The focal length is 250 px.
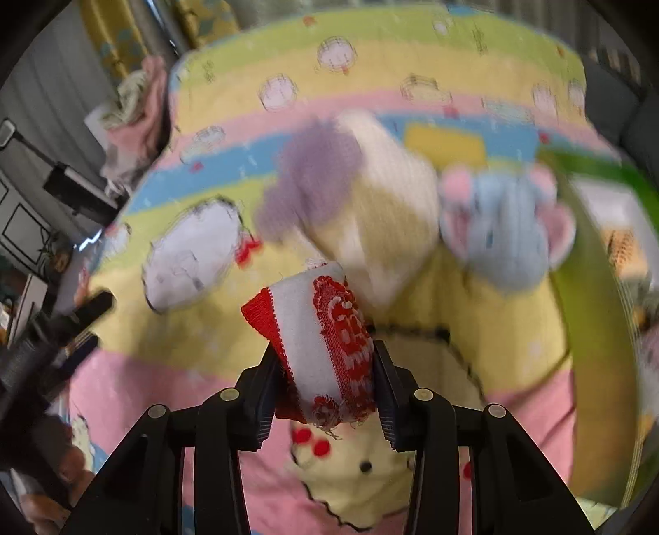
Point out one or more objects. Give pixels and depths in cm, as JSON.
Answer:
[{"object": "blue plush", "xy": [501, 231], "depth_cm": 12.6}, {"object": "red-and-white cloth", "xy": [321, 338], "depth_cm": 9.6}, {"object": "cream cloth", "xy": [383, 214], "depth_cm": 15.9}]

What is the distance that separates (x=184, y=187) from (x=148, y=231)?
0.090m

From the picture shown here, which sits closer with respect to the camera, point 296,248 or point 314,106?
point 296,248

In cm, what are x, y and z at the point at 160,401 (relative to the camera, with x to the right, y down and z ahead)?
(-15.2, 10.9, 17.6)

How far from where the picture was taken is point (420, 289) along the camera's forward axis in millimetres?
180

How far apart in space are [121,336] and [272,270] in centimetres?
20.8

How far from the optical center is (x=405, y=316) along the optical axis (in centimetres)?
17.3

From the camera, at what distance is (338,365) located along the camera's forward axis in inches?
3.66

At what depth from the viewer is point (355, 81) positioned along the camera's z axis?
367mm

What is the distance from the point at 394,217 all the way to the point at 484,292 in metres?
0.091

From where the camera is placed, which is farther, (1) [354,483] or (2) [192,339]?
(2) [192,339]

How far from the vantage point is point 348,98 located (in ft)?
1.211

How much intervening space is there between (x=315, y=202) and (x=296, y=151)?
1.92 inches

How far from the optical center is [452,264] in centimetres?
18.3

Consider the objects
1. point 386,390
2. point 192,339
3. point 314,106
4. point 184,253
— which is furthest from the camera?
point 314,106

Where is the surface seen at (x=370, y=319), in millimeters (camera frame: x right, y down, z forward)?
(30, 27, 178)

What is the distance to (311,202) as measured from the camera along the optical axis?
0.575 ft

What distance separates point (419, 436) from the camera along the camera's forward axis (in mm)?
64
